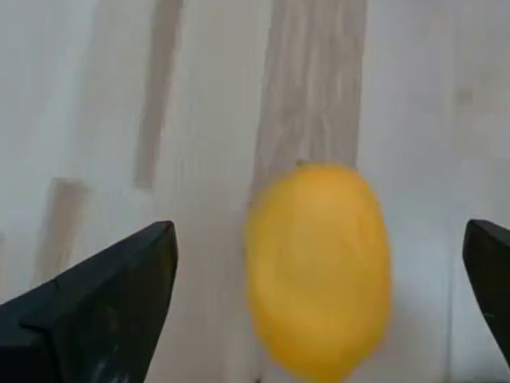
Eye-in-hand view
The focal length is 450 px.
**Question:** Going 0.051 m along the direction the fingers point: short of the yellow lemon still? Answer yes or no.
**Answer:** no

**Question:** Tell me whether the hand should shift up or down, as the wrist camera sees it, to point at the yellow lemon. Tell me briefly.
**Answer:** Down from the camera's view.

